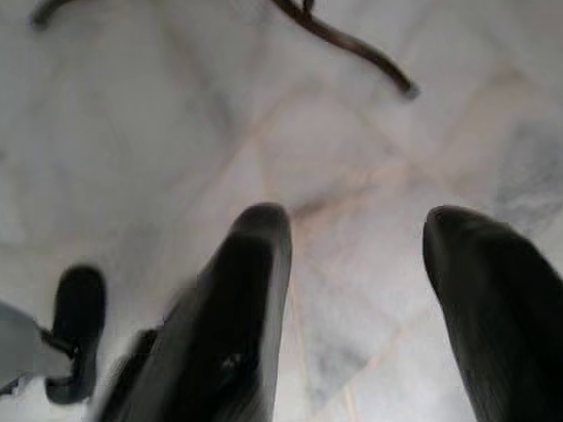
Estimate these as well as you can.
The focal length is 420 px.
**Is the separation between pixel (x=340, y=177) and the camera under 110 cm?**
yes

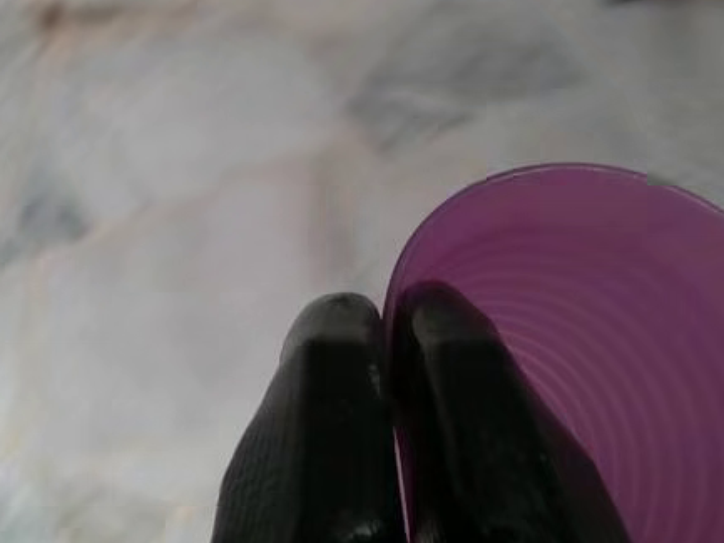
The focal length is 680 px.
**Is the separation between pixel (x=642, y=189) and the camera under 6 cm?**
no

